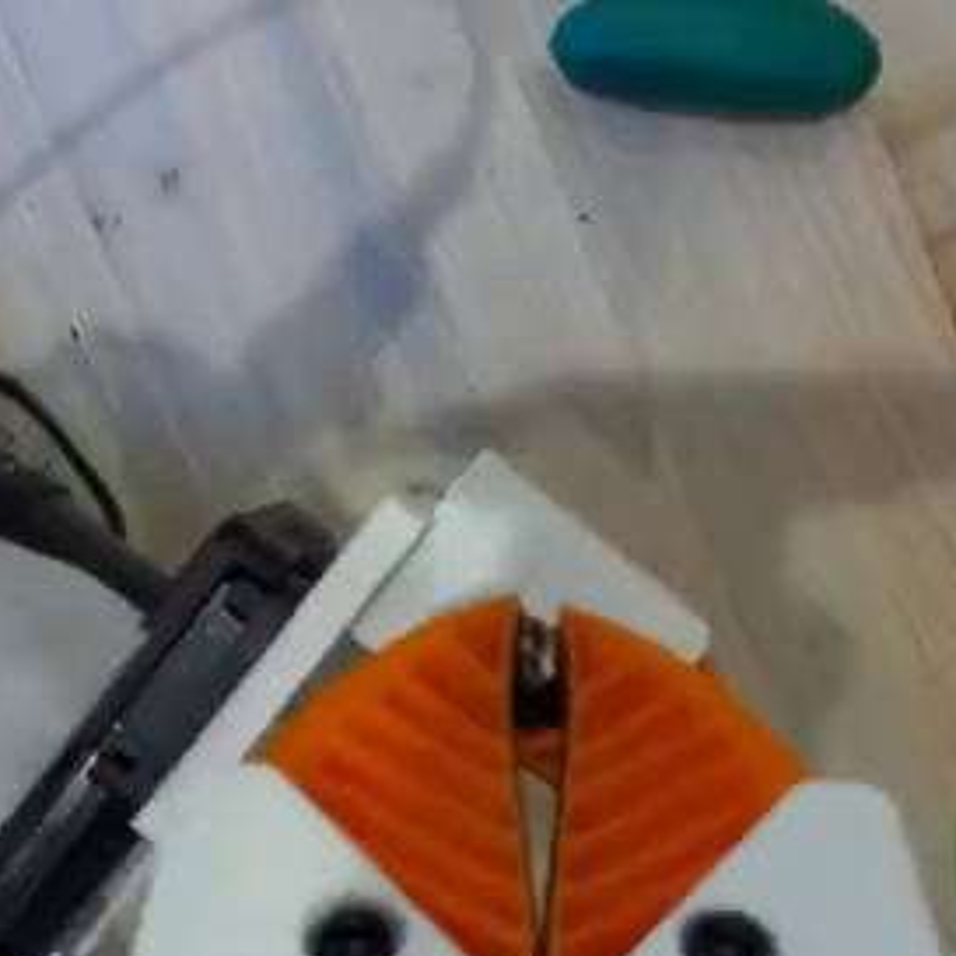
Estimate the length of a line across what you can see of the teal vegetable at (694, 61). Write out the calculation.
Real size ≈ 9.0 cm
Edge pixels: (555, 61), (880, 61)
Size in the image = 880 − 555 = 325 px
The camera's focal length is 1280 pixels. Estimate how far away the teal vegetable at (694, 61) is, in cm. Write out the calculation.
Distance from the camera = focal length × real size / size in the image = 1280 × 9.0 / 325 = 35.4 cm
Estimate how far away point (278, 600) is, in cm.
24.9
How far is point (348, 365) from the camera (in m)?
0.397
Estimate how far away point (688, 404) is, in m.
0.389
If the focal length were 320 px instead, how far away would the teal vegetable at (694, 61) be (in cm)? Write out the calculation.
Distance from the camera = focal length × real size / size in the image = 320 × 9.0 / 325 = 8.9 cm
